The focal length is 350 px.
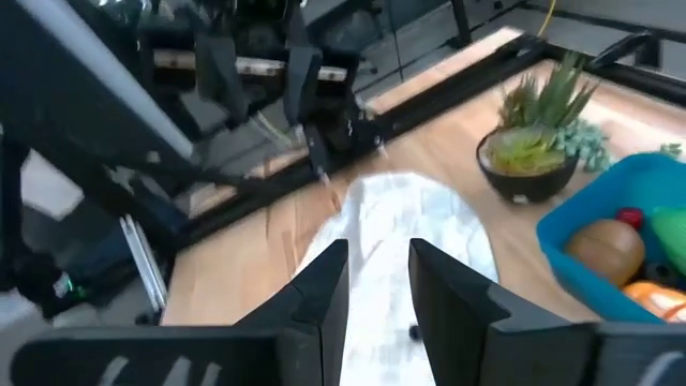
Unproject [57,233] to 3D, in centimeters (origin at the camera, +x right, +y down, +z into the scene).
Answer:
(-130.4, 17.6, 153.8)

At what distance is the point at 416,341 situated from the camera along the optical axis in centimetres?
30.6

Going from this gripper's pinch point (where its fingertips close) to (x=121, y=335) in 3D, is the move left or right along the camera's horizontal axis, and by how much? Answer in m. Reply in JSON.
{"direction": "left", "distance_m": 0.034}

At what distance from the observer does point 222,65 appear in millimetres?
278

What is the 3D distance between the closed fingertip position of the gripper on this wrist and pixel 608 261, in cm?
25.1

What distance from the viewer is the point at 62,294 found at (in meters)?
0.640

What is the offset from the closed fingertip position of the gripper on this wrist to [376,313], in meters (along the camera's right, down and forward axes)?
(0.016, 0.100, 0.236)

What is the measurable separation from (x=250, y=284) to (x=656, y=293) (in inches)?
17.30

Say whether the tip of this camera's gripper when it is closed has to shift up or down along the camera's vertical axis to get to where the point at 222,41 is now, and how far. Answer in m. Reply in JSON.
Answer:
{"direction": "up", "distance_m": 0.143}

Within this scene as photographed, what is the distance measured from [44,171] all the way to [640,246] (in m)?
1.951

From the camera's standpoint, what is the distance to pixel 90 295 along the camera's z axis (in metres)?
0.640

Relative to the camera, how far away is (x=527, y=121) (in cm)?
36.1

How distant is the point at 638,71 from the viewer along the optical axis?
1.467 feet

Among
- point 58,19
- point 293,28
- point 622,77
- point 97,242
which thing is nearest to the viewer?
point 293,28

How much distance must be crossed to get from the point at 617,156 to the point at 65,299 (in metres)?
0.895

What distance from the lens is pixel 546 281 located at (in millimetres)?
321

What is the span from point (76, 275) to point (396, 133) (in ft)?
2.213

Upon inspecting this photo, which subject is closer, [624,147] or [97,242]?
[624,147]

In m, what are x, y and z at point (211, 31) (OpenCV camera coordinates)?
(-0.114, -0.134, 0.286)

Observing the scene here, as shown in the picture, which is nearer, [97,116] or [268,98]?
[268,98]

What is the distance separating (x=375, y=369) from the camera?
0.312 meters

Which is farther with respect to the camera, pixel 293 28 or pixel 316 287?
pixel 293 28

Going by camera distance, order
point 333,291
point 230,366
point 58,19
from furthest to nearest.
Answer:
point 58,19, point 333,291, point 230,366

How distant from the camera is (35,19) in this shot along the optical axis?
2415 millimetres

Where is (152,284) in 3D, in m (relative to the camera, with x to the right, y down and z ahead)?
(-0.316, 0.145, 0.554)

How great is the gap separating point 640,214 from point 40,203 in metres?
1.961

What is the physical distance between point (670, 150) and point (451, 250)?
0.243 m
